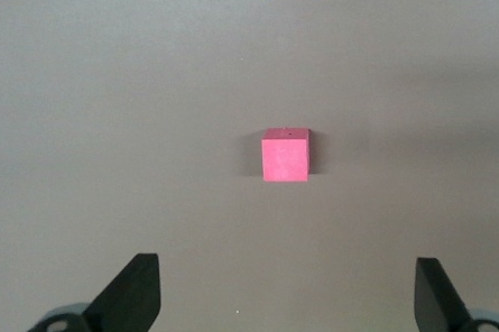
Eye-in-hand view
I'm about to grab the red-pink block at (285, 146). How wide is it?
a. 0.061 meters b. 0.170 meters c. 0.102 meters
a. 0.061 meters
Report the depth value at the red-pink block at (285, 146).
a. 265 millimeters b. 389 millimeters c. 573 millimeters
c. 573 millimeters
